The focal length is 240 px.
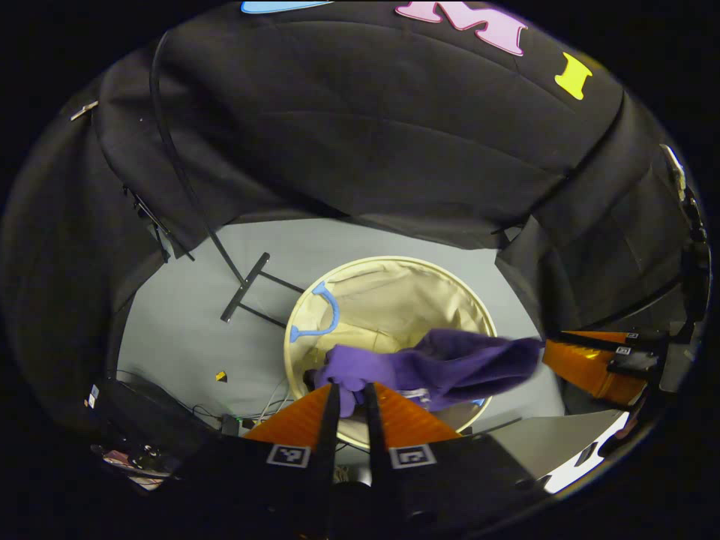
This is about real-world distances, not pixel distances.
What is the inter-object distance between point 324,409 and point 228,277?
91.3 cm

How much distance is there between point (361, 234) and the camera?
39.19 inches

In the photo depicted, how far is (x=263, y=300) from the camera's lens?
0.84 metres

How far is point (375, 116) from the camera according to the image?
0.50m

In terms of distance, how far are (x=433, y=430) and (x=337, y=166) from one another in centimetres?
74.5

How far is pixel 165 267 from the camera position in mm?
829

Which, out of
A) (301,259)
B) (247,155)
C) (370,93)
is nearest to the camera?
(370,93)

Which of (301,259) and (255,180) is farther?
(301,259)

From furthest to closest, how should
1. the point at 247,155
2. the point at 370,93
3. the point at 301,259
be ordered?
the point at 301,259 > the point at 247,155 > the point at 370,93

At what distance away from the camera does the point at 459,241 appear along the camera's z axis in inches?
40.72

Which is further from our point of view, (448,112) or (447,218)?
(447,218)

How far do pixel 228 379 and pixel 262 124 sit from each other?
3.073 feet

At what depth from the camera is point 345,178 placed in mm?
721

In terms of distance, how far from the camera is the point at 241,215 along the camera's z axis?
0.89 m

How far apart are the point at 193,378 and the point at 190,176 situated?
833mm

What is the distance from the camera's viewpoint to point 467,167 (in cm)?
66.6

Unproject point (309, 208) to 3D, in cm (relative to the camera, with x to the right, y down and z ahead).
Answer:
(-19.7, -27.6, 89.4)

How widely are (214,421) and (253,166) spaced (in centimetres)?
101.7

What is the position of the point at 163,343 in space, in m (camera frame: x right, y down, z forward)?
(-0.787, 0.333, 0.679)

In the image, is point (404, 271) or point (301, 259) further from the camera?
point (301, 259)

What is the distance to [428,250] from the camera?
101.9 centimetres

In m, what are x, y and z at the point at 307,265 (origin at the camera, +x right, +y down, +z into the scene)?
(-0.205, -0.022, 0.914)

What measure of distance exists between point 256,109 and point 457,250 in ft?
3.30
